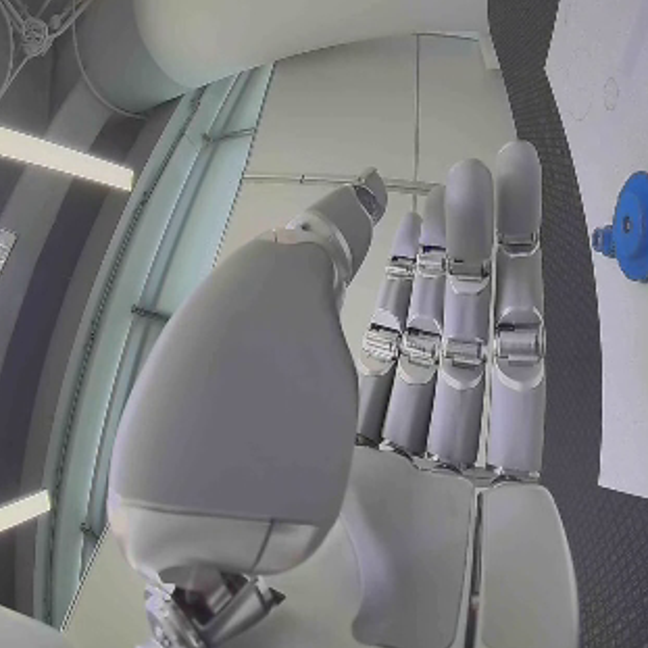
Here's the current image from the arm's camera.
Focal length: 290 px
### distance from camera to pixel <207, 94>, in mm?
~1856 mm.

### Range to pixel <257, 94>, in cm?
~185.2 cm.

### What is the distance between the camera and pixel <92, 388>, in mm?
~1525 mm.

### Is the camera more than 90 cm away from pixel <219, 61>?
Yes.

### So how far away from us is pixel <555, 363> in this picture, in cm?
~27.2 cm.

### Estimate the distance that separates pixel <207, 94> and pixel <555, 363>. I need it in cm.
~250.2 cm.

